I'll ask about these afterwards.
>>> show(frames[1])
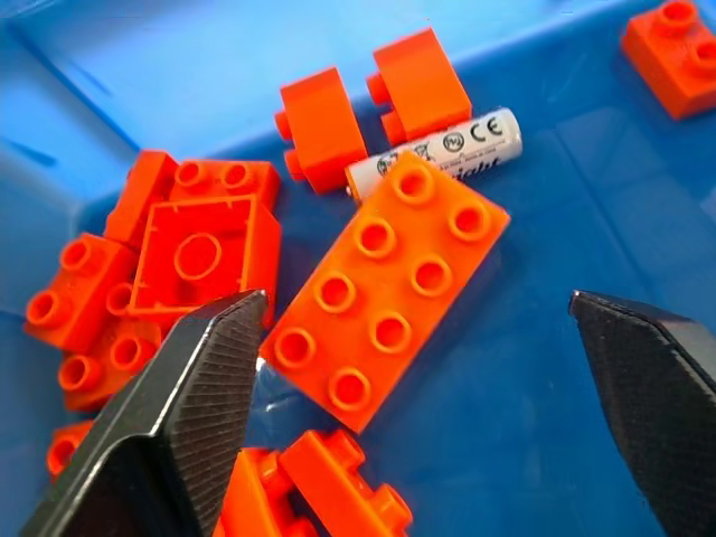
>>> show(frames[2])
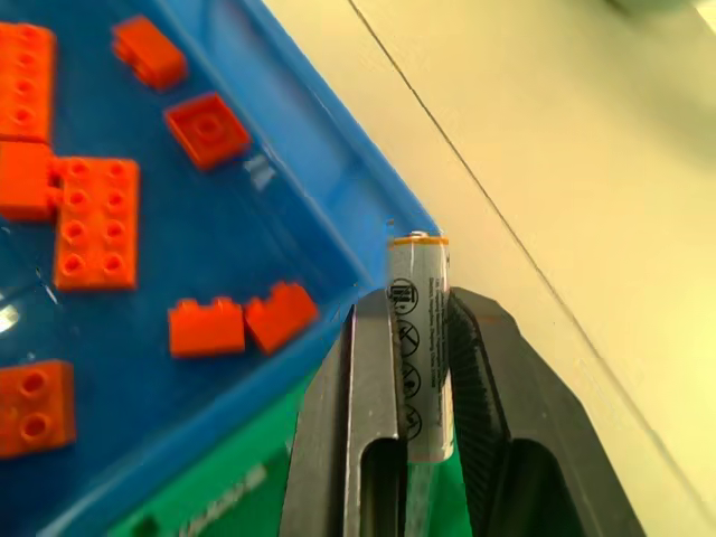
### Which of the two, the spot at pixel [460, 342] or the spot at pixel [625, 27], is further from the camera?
The spot at pixel [625, 27].

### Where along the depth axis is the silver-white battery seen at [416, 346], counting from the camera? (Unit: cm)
Approximately 9.4 centimetres.

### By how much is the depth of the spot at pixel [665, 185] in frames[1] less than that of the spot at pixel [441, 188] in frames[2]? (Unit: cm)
14.6 centimetres.

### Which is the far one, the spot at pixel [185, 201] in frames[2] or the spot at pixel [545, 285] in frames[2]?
The spot at pixel [545, 285] in frames[2].

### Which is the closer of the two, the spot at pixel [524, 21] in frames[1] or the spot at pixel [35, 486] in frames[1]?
The spot at pixel [35, 486] in frames[1].

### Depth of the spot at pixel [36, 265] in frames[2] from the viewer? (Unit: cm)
Approximately 18.5 centimetres.

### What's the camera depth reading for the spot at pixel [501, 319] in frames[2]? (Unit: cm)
Approximately 7.9 centimetres.

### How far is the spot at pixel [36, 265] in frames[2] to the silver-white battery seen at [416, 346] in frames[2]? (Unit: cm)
Approximately 17.5 centimetres.

